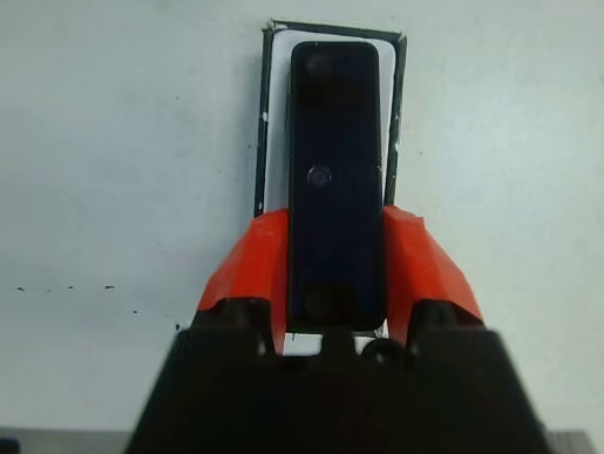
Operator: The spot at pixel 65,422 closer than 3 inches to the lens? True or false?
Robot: false
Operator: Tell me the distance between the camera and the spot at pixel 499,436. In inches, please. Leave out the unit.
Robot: 1.7
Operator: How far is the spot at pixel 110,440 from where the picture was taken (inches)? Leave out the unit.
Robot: 5.7
